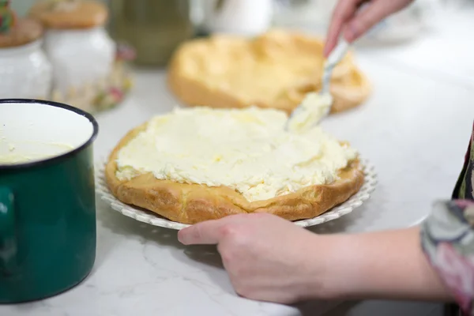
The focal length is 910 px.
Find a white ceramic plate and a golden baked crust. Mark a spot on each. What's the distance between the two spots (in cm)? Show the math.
White ceramic plate: pixel (171, 224), depth ~ 87.6 cm
Golden baked crust: pixel (223, 197), depth ~ 88.6 cm
Offset in the image plane ~ 5.7 cm
Depth offset = 88.6 - 87.6 = 1.0 cm
Total distance = sqrt(offset in the image plane**2 + depth offset**2) = sqrt(5.7**2 + 1.0**2) = 5.8 cm
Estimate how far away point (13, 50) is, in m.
1.085
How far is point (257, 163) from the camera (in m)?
0.933
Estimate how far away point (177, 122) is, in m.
1.038
